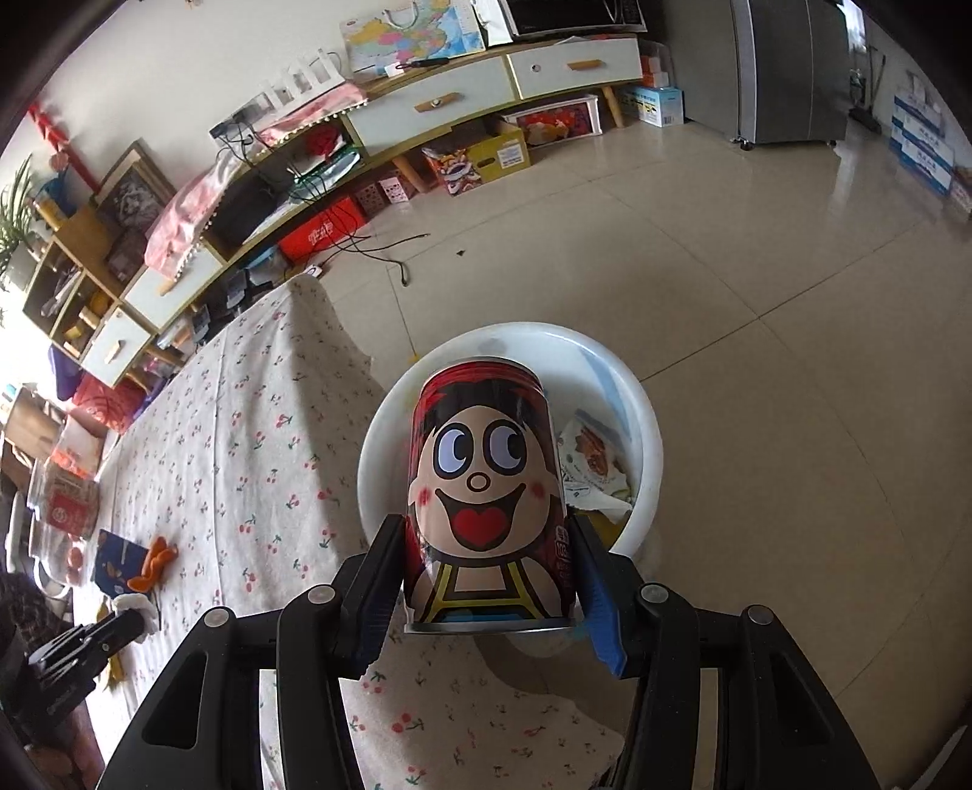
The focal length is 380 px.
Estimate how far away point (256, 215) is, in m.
0.860
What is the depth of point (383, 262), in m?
0.886
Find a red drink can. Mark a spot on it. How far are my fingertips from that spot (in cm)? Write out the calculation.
Where the fingertips would meet: at (491, 531), depth ≈ 12.9 cm
Red drink can: at (487, 547), depth ≈ 8.8 cm
Ahead = object depth - fingertip depth = 8.8 - 12.9 = -4.1 cm
Right of the fingertips ≈ -0.1 cm
Down from the fingertips ≈ -0.8 cm
Total distance = sqrt(ahead^2 + right^2 + down^2) = sqrt((-4.1)^2 + (-0.1)^2 + (-0.8)^2) = 4.2 cm
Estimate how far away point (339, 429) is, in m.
0.290
